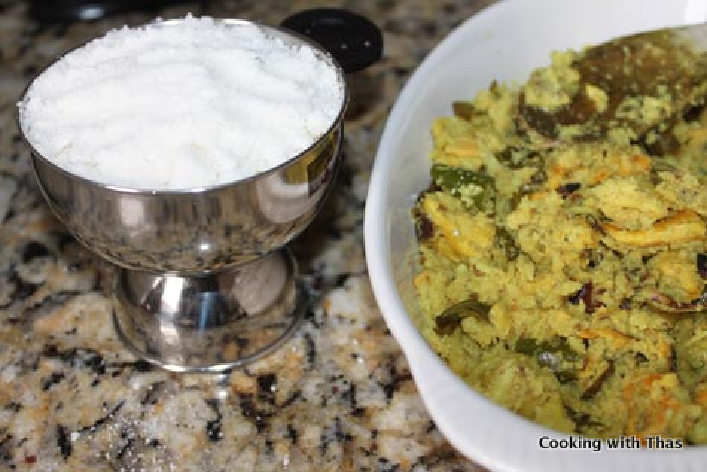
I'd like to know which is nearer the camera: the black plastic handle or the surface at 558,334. the surface at 558,334
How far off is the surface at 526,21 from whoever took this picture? 48.3 centimetres
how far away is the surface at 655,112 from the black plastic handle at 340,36 10.4 centimetres
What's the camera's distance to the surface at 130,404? 39.5 centimetres
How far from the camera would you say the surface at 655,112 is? 45.0 centimetres
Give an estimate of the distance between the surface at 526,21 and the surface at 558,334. 14.3 centimetres
